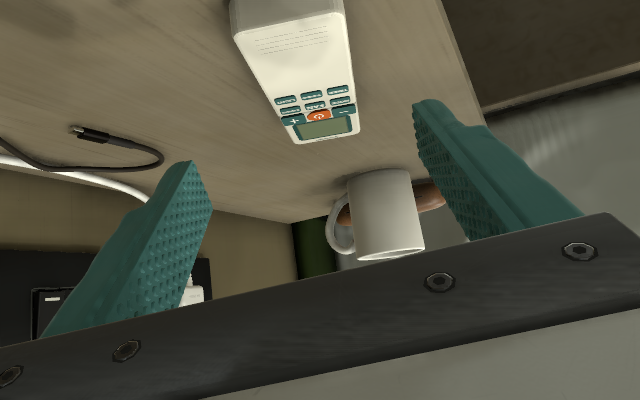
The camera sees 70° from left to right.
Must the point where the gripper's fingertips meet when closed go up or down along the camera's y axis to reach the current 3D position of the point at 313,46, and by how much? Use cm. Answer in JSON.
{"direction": "up", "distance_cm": 5.7}

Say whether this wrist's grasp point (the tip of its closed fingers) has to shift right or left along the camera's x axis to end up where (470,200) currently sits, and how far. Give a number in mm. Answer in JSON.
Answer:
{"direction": "right", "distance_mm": 44}

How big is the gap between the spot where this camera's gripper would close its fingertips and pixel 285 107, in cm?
10.5

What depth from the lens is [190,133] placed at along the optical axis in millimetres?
348

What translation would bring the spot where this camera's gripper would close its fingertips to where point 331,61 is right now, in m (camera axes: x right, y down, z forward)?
(0.011, -0.055, 0.050)

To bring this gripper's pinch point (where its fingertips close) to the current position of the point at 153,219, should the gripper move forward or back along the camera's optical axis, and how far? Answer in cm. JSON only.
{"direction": "back", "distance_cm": 4.4}

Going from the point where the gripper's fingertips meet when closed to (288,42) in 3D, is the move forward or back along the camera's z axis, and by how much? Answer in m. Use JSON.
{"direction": "forward", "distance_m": 0.028}

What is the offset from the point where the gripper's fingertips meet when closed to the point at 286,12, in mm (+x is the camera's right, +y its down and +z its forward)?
(-10, -65, 14)

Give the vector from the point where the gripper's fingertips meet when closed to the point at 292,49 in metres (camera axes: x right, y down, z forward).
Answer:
(-0.008, -0.056, 0.034)

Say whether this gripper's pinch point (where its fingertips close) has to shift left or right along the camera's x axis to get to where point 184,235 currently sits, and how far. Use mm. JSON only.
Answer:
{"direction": "left", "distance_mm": 42}

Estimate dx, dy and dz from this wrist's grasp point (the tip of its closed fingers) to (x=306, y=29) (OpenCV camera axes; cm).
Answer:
(-0.1, -6.0, 2.0)

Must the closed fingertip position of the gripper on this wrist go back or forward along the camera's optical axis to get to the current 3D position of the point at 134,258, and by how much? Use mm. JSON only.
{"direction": "back", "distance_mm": 63}

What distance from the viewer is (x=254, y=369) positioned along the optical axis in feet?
0.205

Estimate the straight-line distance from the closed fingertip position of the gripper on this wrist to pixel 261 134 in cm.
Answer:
19.3

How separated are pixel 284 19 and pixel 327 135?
143 millimetres

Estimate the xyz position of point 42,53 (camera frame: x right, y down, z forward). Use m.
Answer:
(-0.139, -0.073, 0.227)

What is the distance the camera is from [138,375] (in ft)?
0.220

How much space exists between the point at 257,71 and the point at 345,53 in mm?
46

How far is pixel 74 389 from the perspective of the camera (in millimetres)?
68
